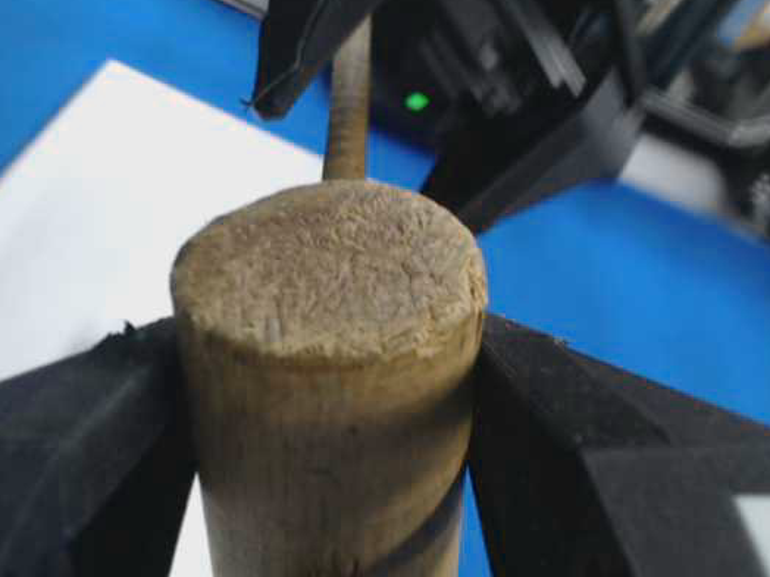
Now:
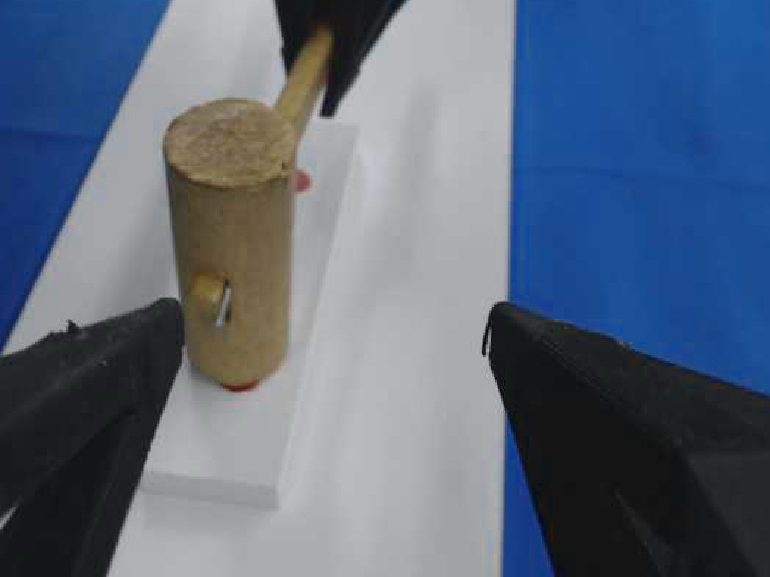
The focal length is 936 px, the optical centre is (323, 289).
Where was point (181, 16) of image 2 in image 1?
[68, 141]
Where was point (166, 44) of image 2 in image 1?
[39, 171]
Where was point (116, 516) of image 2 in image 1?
on the gripper
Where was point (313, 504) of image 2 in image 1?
out of view
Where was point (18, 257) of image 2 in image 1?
out of view
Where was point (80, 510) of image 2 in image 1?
on the gripper
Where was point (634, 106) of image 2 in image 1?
hidden
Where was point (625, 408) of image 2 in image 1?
on the gripper
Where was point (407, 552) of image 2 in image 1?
out of view
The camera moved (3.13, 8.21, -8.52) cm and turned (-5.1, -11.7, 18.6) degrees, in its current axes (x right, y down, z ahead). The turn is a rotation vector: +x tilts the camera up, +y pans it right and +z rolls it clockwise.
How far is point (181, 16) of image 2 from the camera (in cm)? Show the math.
Match in image 1: (68, 141)
Lens distortion: small
Corrected for the turn = (68, 141) rotated by (5.1, 11.7, -18.6) degrees = (214, 120)
Disparity in y = 120 - 16 = 104 px
Pixels from centre = 120 - 289 = -169 px
Depth = (focal length * move down - pixels from centre * move ahead) / disparity = (936 * 8.21 - (-169) * (-8.52)) / 104 = (7684.56 - 1439.88) / 104 = 6244.68 / 104 = 60.0 cm
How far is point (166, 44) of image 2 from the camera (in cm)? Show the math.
Match in image 1: (39, 171)
Lens distortion: small
Corrected for the turn = (39, 171) rotated by (5.1, 11.7, -18.6) degrees = (198, 157)
Disparity in y = 157 - 44 = 113 px
Pixels from centre = 157 - 289 = -132 px
Depth = (focal length * move down - pixels from centre * move ahead) / disparity = (936 * 8.21 - (-132) * (-8.52)) / 113 = (7684.56 - 1124.64) / 113 = 6559.92 / 113 = 58.1 cm
